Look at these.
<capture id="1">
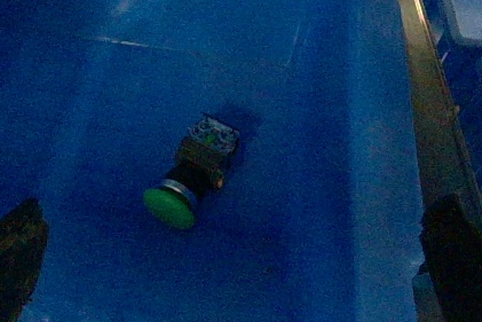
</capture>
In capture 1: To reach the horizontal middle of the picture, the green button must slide right.
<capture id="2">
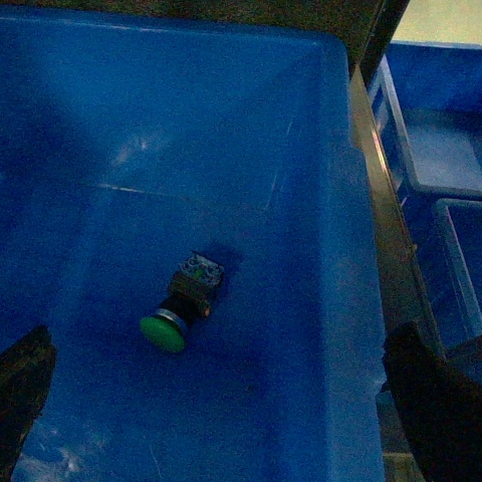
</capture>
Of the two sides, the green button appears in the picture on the left.
